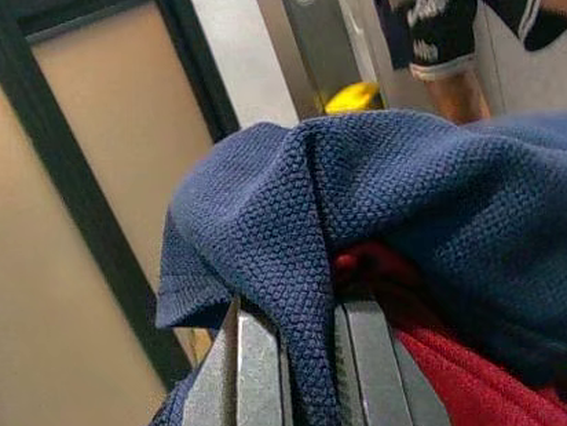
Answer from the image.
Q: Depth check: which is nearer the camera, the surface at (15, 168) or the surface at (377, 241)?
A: surface at (377, 241)
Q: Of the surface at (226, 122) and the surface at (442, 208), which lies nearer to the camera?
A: surface at (442, 208)
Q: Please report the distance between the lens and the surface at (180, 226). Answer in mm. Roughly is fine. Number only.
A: 112
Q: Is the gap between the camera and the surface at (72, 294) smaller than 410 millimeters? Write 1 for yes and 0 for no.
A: 0
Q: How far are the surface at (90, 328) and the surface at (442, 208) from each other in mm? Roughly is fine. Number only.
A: 765
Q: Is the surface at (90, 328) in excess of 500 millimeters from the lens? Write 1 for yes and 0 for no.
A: 1
